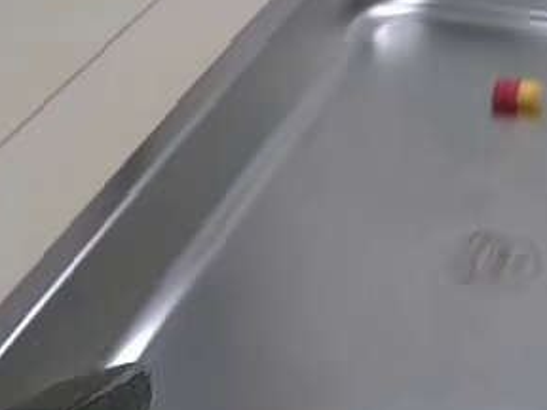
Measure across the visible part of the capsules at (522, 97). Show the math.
Actual size ≈ 1.7 cm
Opposite edges: (492, 97), (542, 97)
Size in pixels = 542 − 492 = 50 px
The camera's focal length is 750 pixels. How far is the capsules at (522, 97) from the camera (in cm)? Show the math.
Depth = focal length × actual size ÷ size in pixels = 750 × 1.7 ÷ 50 = 25.5 cm
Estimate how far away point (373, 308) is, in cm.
21.4
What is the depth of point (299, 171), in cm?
25.6
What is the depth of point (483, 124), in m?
0.260
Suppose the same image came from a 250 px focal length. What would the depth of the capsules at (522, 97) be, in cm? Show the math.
Depth = focal length × actual size ÷ size in pixels = 250 × 1.7 ÷ 50 = 8.5 cm
